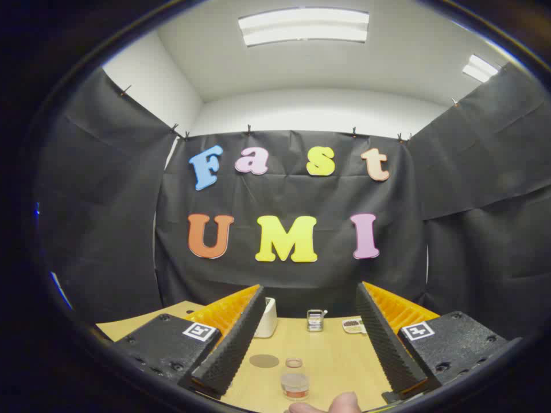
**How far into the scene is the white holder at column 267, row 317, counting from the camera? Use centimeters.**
approx. 61.2 centimeters

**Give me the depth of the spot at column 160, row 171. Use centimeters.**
approx. 135.1 centimeters

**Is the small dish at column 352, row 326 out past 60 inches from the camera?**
no

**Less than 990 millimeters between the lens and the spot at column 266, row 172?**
no

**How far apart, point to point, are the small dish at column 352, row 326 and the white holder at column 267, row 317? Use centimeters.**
approx. 37.6 centimeters

